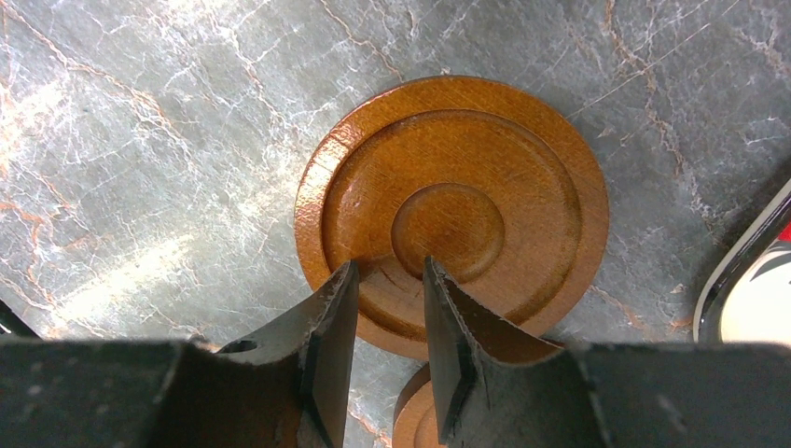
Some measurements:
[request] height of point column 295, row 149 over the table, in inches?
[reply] 0.0 inches
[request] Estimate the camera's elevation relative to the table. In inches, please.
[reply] 5.5 inches
